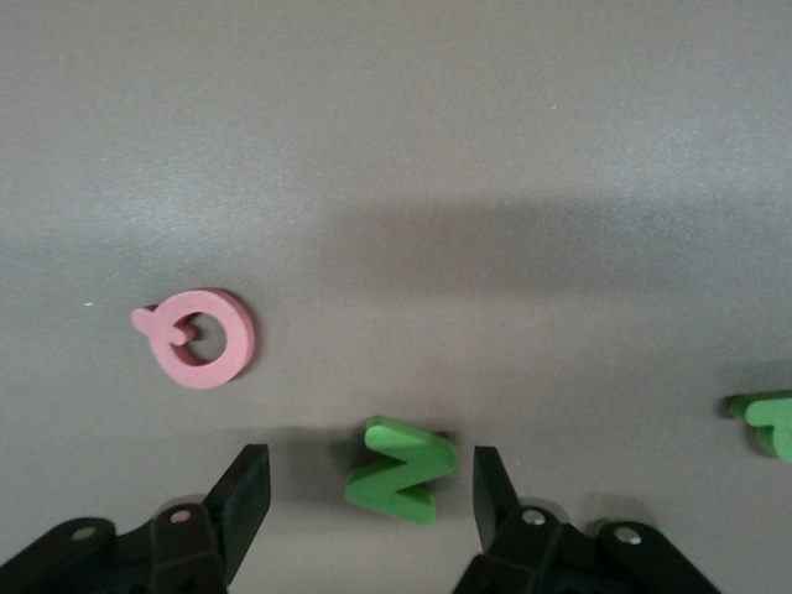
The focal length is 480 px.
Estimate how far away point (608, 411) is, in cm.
16.3
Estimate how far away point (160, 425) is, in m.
0.165
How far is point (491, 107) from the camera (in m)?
0.148
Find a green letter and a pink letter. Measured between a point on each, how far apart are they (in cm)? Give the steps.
Green letter: pixel (402, 470), depth ≈ 15.9 cm
Pink letter: pixel (197, 337), depth ≈ 16.0 cm
Gap across the image ≈ 8.2 cm
Depth gap = 16.0 - 15.9 = 0.1 cm
Straight-line distance = √(gap across the image² + depth gap²) = √(8.2² + 0.1²) = 8.2 cm
